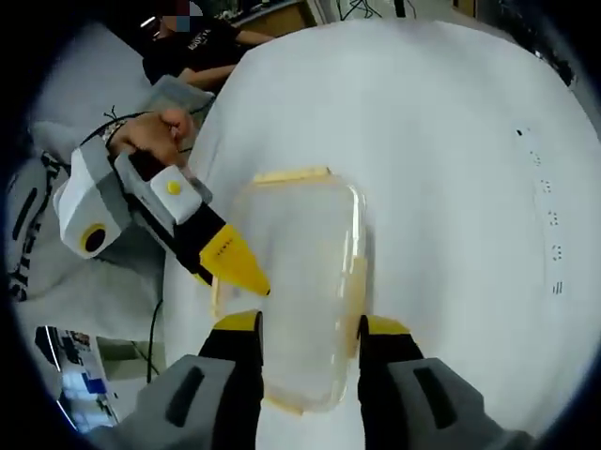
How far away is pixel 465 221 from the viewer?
150 millimetres

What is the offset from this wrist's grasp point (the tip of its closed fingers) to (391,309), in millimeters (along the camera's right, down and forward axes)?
(66, 21, 34)

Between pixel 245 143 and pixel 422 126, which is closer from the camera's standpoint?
pixel 422 126

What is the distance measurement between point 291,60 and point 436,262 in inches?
18.17

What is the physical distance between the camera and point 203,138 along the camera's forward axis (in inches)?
13.76

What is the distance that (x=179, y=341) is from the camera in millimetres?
251

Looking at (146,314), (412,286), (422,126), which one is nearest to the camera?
(412,286)

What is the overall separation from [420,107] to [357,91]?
0.309ft

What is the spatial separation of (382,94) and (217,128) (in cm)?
31.2

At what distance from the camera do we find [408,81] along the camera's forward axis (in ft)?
0.678

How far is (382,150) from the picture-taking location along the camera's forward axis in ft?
0.653

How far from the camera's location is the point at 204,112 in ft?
1.312

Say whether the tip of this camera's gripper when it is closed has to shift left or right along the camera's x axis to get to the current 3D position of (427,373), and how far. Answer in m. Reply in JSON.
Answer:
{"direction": "right", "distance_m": 0.034}

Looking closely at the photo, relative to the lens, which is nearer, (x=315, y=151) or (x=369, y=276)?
(x=369, y=276)

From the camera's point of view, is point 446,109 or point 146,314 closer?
point 446,109

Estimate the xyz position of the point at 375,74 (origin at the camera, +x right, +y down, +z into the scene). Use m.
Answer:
(0.107, -0.243, 0.230)

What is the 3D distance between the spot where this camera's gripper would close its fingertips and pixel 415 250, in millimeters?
103

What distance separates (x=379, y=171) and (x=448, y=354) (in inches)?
8.09

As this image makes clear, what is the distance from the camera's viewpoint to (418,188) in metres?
0.176

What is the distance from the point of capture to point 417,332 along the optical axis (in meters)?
0.146

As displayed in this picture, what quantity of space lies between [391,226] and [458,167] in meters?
0.107

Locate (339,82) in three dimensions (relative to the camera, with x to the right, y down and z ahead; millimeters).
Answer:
(51, -229, 249)

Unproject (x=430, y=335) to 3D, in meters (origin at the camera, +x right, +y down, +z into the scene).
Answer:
(0.115, 0.101, 0.140)

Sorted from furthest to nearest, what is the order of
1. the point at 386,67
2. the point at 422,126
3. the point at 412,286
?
the point at 386,67 → the point at 422,126 → the point at 412,286

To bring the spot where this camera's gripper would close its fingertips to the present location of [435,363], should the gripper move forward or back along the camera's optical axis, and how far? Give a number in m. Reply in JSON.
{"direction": "back", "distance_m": 0.074}

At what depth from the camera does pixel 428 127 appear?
18.4cm

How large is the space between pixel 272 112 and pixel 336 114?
0.374 feet
